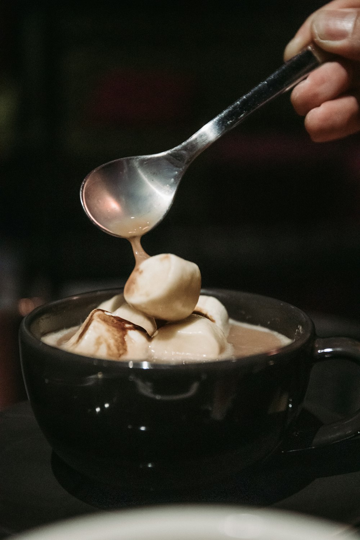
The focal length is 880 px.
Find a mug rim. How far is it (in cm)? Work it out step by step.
Location: (170, 365)
Edge pixels: (19, 332), (308, 339)
Span in the image = √((308 - 19)² + (339 - 332)²) = 289 px
Actual span ≈ 8.4 cm
Distance from the camera = focal length × actual span / span in the image = 880 × 8.4 / 289 = 25.6 cm
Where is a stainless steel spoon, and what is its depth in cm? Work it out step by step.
Location: (162, 172)
Edge pixels: (93, 220), (318, 52)
Span in the image = √((318 - 93)² + (220 - 52)²) = 281 px
Actual span ≈ 10.7 cm
Distance from the camera = focal length × actual span / span in the image = 880 × 10.7 / 281 = 33.5 cm
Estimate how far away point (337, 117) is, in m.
0.394
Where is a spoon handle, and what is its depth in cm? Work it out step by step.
Location: (253, 101)
Edge pixels: (183, 152), (320, 52)
Span in the image = √((320 - 183)² + (152 - 52)²) = 170 px
Actual span ≈ 6.4 cm
Distance from the camera = focal length × actual span / span in the image = 880 × 6.4 / 170 = 33.1 cm
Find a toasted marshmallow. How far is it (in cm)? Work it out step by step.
Location: (108, 338)
Edge pixels: (62, 343), (149, 342)
Span in the image = √((149 - 62)² + (343 - 342)²) = 87 px
Actual span ≈ 2.7 cm
Distance from the camera = focal length × actual span / span in the image = 880 × 2.7 / 87 = 27.3 cm
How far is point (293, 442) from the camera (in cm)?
27.6
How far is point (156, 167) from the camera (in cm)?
33.8
